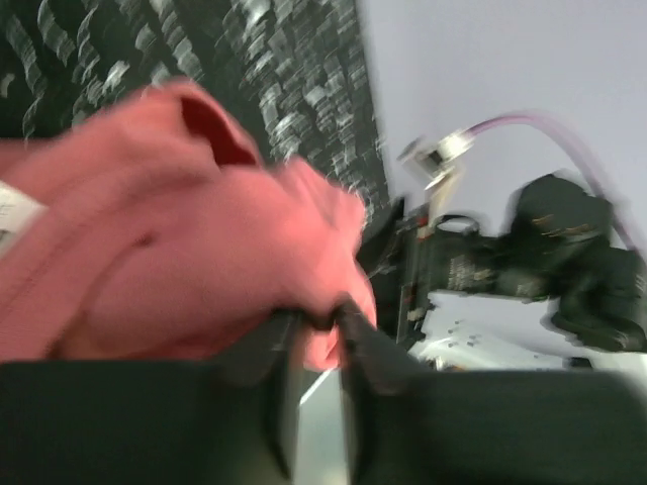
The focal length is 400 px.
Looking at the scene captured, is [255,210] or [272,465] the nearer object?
[272,465]

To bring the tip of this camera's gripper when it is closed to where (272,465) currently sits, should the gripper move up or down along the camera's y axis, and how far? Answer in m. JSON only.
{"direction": "down", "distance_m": 0.020}

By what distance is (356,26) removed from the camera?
0.647 meters

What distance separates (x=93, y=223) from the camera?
0.142 meters

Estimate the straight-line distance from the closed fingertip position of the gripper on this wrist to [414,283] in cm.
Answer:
19.1

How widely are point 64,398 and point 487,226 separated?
793 millimetres

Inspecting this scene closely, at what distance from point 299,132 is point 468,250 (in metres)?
0.307

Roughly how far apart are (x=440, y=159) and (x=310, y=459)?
1.640 ft

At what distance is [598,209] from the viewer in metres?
0.279

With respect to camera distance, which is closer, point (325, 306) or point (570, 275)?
point (325, 306)

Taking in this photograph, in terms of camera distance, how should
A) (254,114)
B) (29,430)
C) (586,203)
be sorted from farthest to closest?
(254,114) > (586,203) > (29,430)

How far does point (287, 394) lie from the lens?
8.2cm

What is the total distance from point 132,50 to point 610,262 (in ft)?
1.488

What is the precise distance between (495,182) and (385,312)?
48.5cm

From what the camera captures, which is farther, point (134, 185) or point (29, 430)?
point (134, 185)

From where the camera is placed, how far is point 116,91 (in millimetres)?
347

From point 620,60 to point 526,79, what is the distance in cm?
11.9

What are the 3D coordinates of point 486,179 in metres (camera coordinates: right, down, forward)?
(0.296, -0.123, 0.719)

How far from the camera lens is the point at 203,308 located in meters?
0.121

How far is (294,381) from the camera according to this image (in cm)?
10.0

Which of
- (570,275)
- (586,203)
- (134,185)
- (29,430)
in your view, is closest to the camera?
(29,430)

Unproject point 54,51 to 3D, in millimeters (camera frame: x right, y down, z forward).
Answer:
(-214, -154, 307)

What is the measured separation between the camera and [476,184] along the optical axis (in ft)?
2.407

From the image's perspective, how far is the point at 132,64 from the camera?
35.7 cm

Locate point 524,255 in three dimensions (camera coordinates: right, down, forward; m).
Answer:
(0.160, 0.007, 0.315)

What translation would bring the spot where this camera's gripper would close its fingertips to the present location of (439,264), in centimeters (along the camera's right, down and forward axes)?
(10.1, -0.4, 19.1)

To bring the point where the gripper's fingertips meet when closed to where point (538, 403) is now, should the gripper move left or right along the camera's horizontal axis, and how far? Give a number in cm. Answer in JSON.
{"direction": "right", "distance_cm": 1.9}
